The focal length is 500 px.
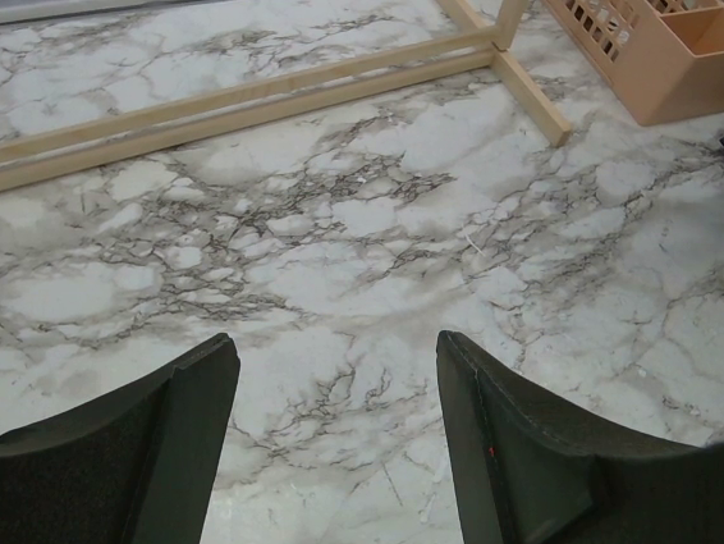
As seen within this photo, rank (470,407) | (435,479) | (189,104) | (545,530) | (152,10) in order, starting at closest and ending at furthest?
(545,530), (470,407), (435,479), (189,104), (152,10)

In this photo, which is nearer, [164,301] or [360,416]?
[360,416]

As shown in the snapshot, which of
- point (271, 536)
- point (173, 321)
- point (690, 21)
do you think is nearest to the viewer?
point (271, 536)

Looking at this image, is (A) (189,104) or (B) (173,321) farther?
(A) (189,104)

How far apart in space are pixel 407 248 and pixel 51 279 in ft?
0.962

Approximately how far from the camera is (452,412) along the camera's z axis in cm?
12.7

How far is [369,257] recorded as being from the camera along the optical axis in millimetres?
432

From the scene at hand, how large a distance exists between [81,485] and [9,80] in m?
0.590

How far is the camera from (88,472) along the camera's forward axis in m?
0.066

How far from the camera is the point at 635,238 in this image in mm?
465

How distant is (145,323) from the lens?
38.7 cm

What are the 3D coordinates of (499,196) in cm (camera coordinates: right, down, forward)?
(13.1, -7.2, 47.7)

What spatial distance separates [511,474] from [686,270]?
0.459m

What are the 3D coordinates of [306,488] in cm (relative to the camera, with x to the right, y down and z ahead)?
(-3.8, 14.7, 33.6)

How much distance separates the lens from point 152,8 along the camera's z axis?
58.2 centimetres

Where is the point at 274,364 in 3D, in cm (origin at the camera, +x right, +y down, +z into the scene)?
(-6.6, 7.0, 37.9)

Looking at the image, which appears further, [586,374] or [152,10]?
[152,10]

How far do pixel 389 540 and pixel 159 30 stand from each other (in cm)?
56.4

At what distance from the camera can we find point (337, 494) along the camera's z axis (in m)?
0.336

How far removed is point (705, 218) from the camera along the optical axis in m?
0.484

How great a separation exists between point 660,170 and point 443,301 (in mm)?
287

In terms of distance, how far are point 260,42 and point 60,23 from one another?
0.222 meters

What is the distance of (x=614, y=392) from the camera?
38.7cm
